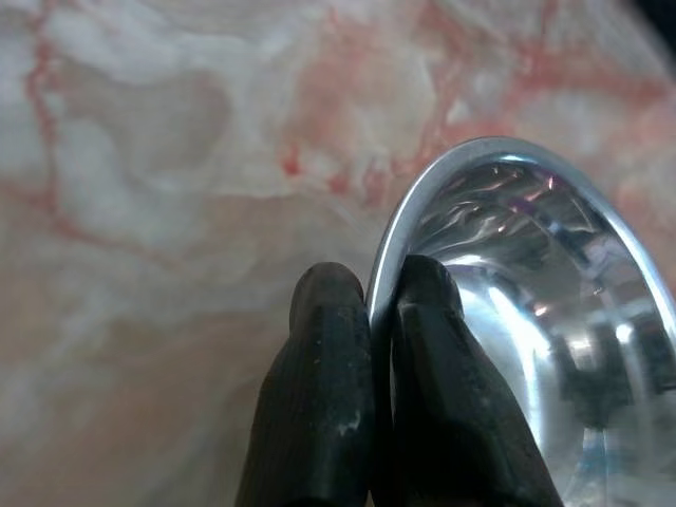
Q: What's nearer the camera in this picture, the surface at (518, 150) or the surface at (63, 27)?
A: the surface at (518, 150)
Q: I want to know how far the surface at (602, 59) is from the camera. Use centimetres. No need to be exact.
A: 39 centimeters
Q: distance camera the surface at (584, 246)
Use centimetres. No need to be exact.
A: 15 centimeters
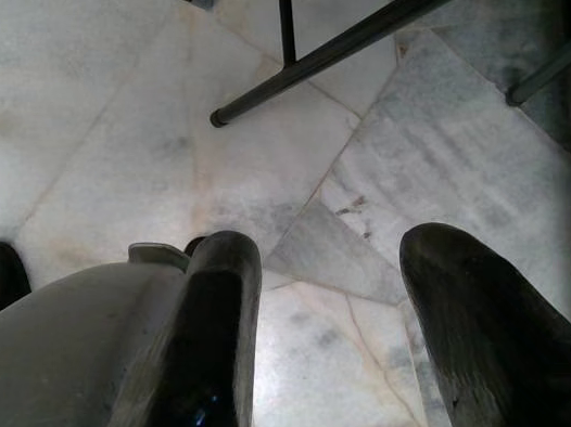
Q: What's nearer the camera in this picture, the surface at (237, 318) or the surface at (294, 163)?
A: the surface at (237, 318)
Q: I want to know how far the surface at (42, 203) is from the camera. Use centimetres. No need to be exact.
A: 61 centimeters
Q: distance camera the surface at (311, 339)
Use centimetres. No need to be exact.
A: 66 centimeters
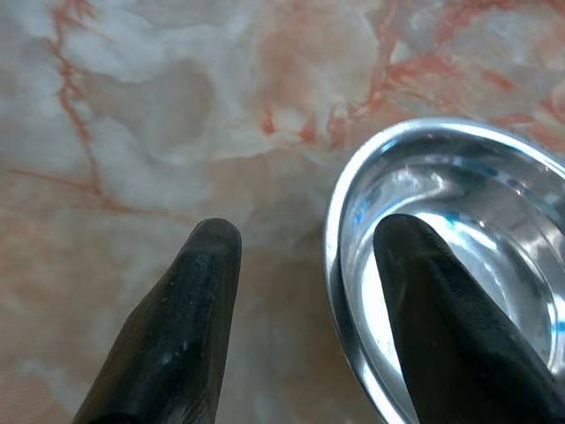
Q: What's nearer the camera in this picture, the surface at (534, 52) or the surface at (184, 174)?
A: the surface at (184, 174)
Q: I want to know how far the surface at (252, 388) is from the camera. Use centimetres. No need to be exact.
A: 13 centimeters
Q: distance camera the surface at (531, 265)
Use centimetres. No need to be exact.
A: 17 centimeters
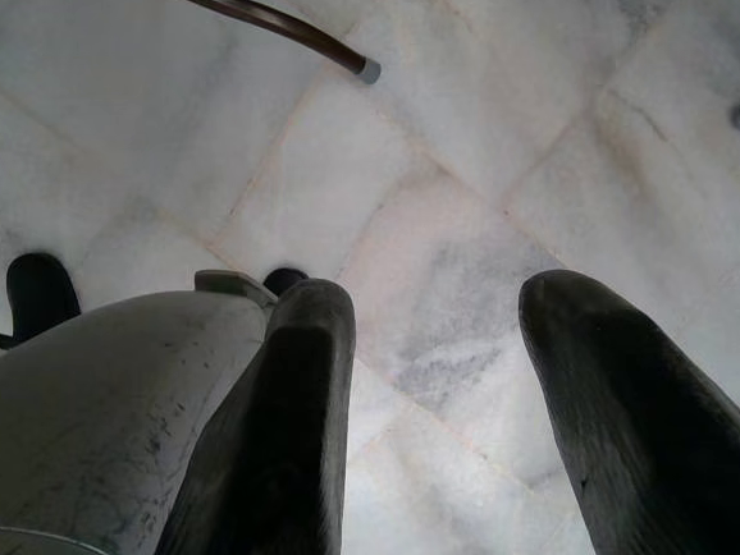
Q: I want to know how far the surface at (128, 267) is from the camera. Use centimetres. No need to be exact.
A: 62 centimeters
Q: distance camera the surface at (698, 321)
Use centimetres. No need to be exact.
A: 67 centimeters
